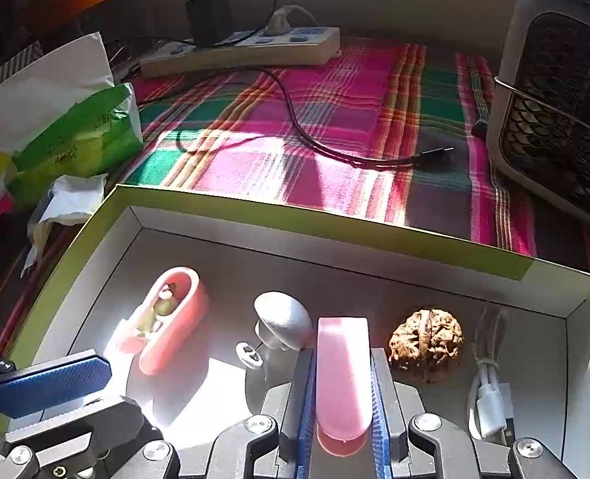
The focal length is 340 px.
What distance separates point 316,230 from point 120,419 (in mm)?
104

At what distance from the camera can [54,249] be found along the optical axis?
0.197m

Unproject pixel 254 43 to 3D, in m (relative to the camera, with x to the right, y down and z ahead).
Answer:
(-0.050, -0.216, 0.324)

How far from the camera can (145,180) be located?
0.221 m

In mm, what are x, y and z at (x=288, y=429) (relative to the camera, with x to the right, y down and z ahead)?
(-3, 46, 73)

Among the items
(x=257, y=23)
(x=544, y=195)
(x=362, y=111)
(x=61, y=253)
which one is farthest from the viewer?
(x=257, y=23)

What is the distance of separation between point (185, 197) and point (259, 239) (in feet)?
0.134

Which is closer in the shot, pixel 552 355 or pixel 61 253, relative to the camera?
pixel 552 355

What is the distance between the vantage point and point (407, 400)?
0.269 feet

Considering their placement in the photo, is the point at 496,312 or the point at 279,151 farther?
the point at 279,151

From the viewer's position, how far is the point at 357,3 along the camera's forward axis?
385mm

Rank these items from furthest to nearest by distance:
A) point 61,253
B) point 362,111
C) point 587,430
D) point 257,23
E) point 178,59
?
point 257,23
point 178,59
point 362,111
point 61,253
point 587,430

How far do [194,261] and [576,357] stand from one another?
0.185 metres

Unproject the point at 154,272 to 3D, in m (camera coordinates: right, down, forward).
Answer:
(-0.075, 0.016, 0.165)

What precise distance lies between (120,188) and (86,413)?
0.120m

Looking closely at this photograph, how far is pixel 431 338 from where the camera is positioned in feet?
0.336

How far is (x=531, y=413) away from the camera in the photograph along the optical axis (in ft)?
0.308

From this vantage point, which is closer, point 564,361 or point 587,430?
point 587,430

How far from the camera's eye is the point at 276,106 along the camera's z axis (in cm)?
25.9

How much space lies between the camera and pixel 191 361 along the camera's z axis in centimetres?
13.2

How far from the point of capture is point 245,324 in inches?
5.50

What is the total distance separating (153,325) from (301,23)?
39.5 cm

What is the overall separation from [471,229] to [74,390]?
19.8 cm
